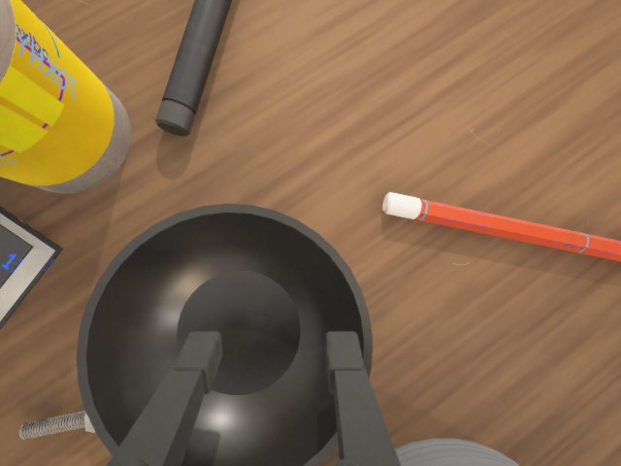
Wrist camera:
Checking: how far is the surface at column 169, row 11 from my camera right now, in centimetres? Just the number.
15

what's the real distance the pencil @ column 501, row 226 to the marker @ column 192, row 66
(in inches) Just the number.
6

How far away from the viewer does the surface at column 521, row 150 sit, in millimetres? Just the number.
160

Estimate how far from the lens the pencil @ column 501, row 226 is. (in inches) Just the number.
6

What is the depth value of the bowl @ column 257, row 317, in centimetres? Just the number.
14

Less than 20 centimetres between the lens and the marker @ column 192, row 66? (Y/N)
Y

